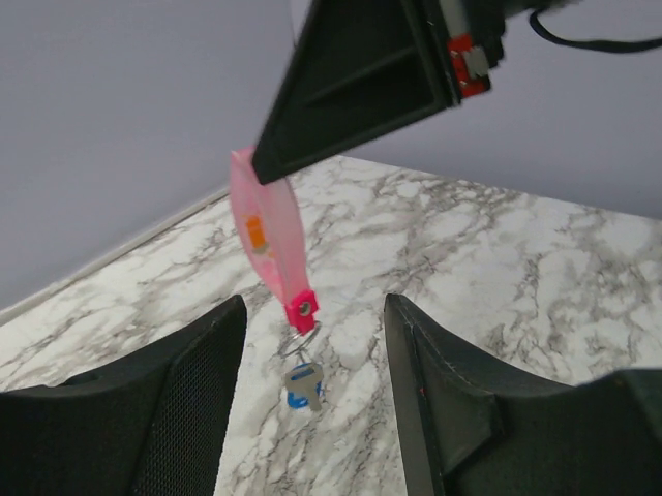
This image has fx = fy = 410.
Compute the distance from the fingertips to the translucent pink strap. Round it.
Approx. 5 cm.
